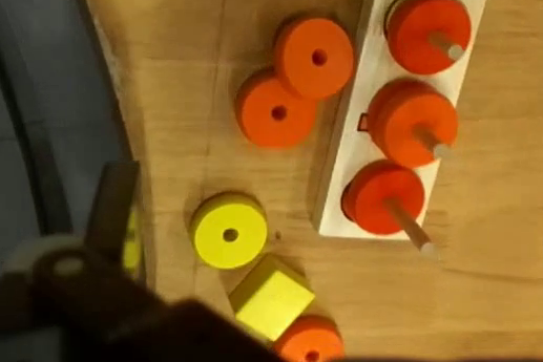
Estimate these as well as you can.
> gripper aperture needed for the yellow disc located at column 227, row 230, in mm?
36mm
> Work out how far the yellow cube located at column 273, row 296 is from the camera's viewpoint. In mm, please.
374mm
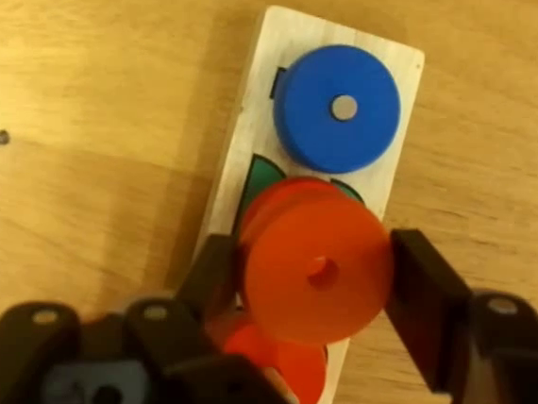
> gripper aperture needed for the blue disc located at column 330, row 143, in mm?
37mm
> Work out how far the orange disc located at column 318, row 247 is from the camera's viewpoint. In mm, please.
155mm
